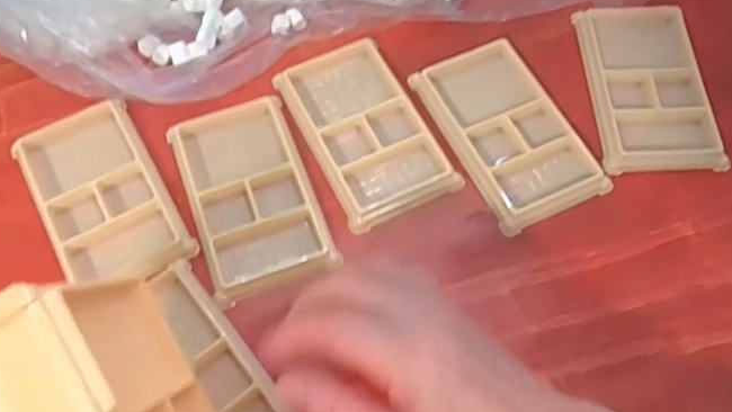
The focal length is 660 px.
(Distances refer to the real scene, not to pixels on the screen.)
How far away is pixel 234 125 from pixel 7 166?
15.7 centimetres

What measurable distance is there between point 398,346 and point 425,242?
0.157 m

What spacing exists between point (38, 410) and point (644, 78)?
423mm

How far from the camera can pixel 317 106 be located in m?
0.469

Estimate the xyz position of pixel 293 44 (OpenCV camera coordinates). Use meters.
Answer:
(-0.054, -0.121, 0.491)

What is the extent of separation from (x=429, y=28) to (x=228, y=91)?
0.157 m

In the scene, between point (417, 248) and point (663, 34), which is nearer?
point (417, 248)

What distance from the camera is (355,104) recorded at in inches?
18.45

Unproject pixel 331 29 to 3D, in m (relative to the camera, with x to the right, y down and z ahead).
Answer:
(-0.026, -0.131, 0.489)

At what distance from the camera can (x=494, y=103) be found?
1.551ft

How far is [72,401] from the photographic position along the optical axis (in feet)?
0.798

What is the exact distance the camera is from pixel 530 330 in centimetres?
39.5

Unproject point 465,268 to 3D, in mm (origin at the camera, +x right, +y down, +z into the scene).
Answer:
(63, 39, 413)

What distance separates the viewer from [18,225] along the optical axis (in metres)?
0.421

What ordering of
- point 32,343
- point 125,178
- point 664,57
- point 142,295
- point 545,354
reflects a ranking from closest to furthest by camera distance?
point 32,343, point 142,295, point 545,354, point 125,178, point 664,57

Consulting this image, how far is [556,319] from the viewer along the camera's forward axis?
0.396 m

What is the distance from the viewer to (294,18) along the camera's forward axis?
491mm

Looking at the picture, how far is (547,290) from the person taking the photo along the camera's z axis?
40.3 cm

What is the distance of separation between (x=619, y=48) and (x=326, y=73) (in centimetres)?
21.6

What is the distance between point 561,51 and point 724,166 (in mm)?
138

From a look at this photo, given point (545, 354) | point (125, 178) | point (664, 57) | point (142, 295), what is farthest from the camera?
point (664, 57)

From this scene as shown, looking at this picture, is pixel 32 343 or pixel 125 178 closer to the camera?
pixel 32 343
